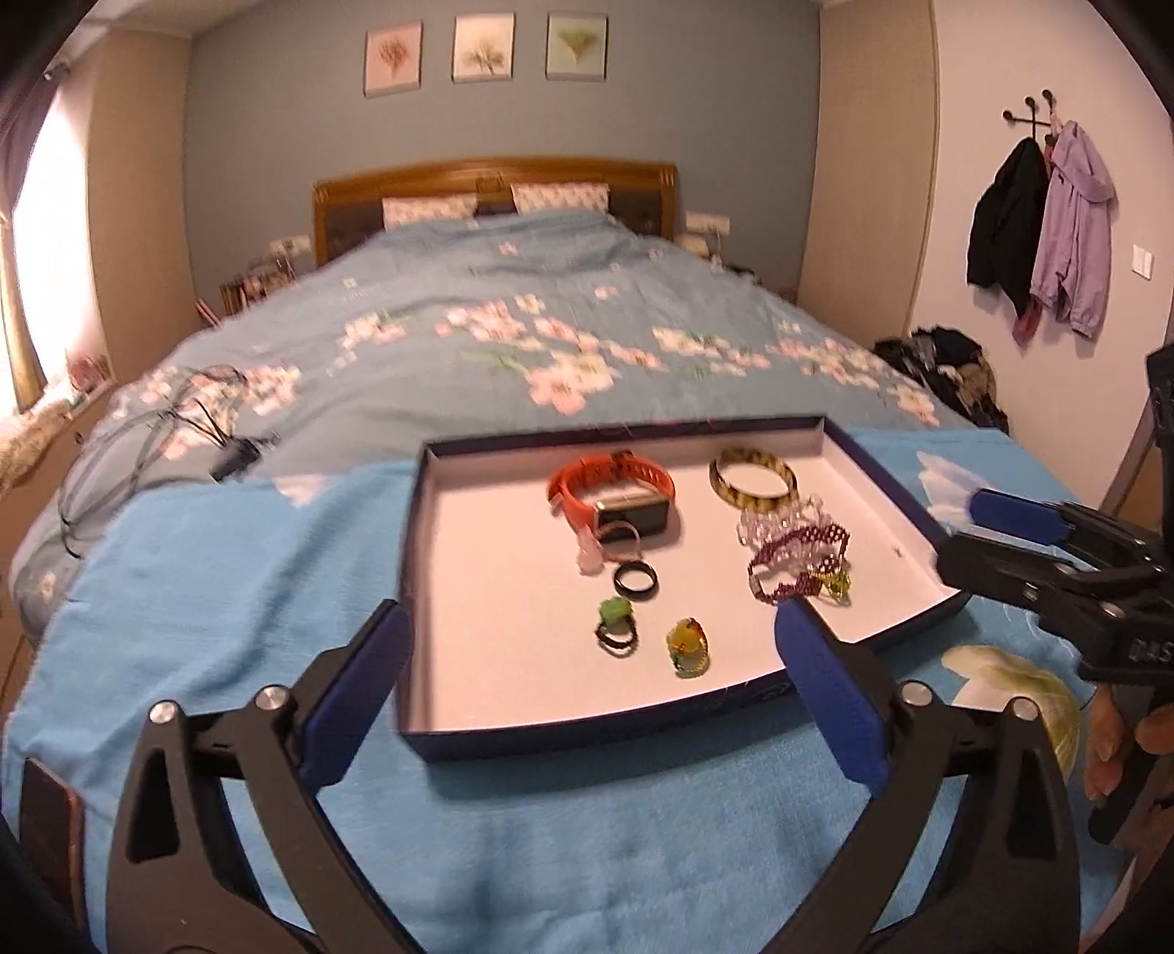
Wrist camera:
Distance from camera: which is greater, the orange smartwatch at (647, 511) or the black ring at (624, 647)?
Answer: orange smartwatch
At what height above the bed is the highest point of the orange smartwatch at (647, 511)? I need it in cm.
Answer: 2.3
